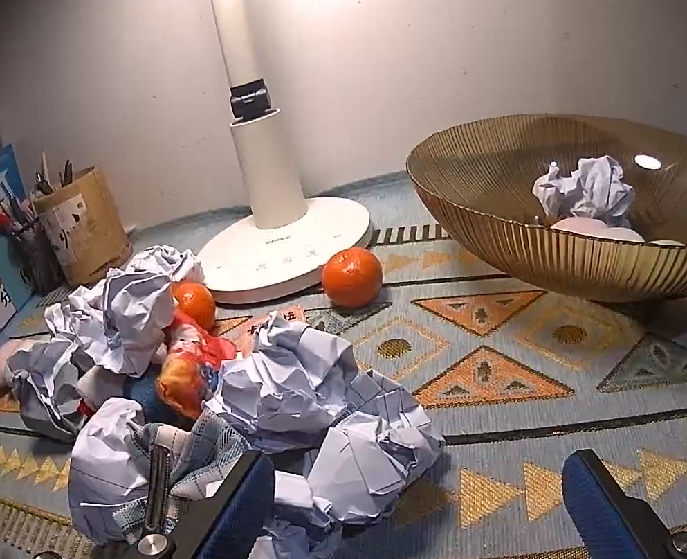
Query: Give me the range from the camera to the spot at pixel (672, 375).
[A] 3.5 in [B] 6.7 in
Result: [B] 6.7 in
Query: At what distance from the camera does the spot at pixel (383, 235) appear?
[A] 5.4 in [B] 8.7 in [C] 3.3 in [D] 14.2 in
Result: [D] 14.2 in
Query: Which of the spot at pixel (216, 134) and the spot at pixel (533, 10) is the camera farther from?
[A] the spot at pixel (216, 134) [B] the spot at pixel (533, 10)
Result: [A] the spot at pixel (216, 134)
Query: What depth would a depth sensor at the camera report for the spot at pixel (506, 556)?
[A] 8.3 in [B] 4.9 in
Result: [B] 4.9 in
Query: Estimate how far from the lens the spot at pixel (500, 368) is.
[A] 8.1 in [B] 4.2 in [C] 15.7 in
Result: [A] 8.1 in
